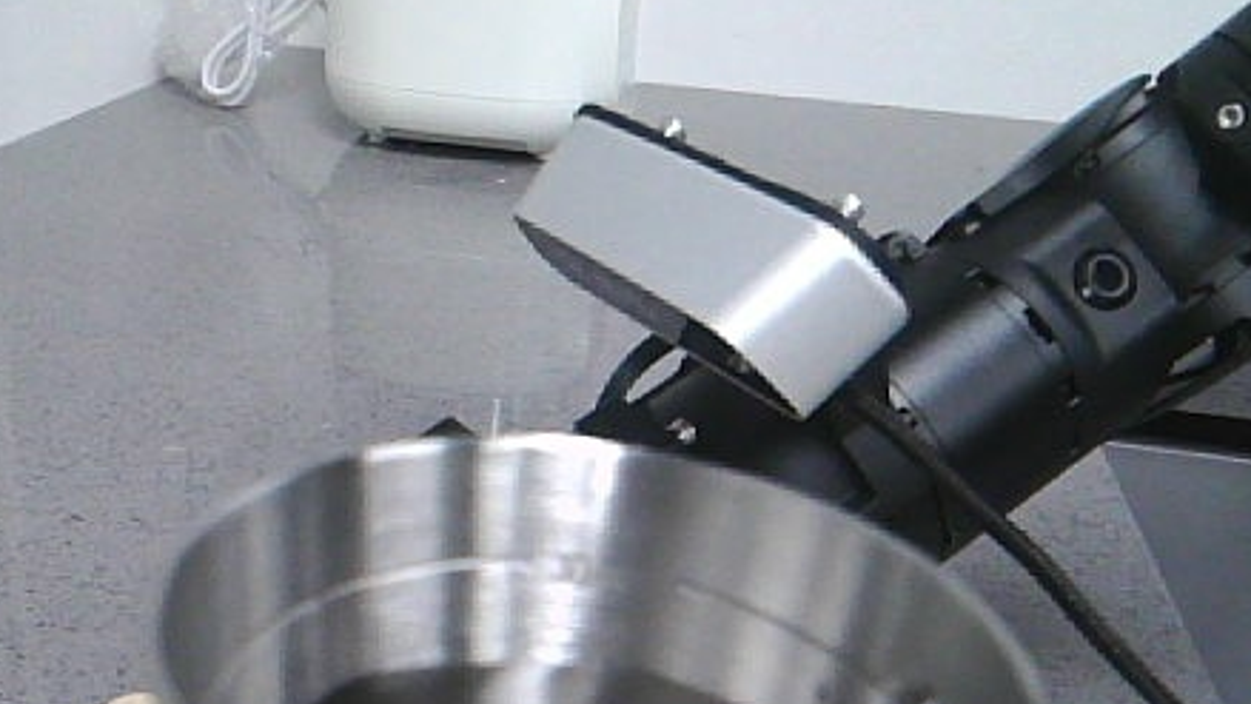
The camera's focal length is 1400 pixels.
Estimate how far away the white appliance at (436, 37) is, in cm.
94.6
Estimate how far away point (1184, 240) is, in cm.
29.1
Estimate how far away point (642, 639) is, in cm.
10.1
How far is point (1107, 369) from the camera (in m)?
0.29
